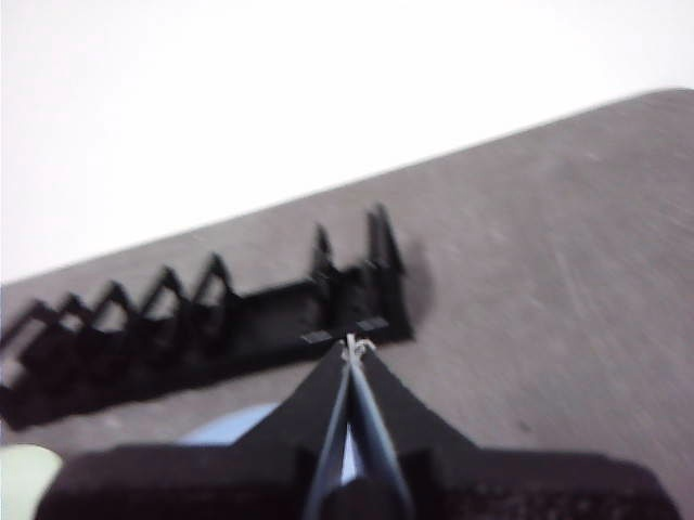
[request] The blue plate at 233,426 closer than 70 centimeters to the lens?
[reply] Yes
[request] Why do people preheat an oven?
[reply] People preheat an oven so that food starts cooking at the right temperature and bakes evenly.
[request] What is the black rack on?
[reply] The black rack is on a brownish-grey surface that looks like a tabletop.
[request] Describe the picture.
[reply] A blurry, tilted view past a dark gripper shows a black slotted rack on a brownish-grey surface, with a pale blue round item and a pale green one partly visible near the bottom and a bright white background above.
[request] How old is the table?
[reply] I can't tell the table's age from a photo.
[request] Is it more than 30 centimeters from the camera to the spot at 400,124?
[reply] Yes
